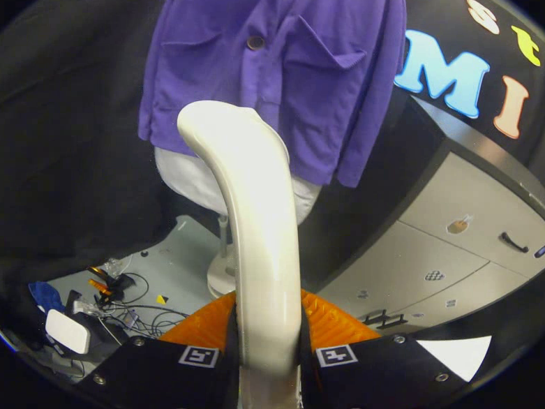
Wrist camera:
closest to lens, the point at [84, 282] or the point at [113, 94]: The point at [113, 94].
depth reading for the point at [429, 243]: 329 mm.
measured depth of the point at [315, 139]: 282 mm.
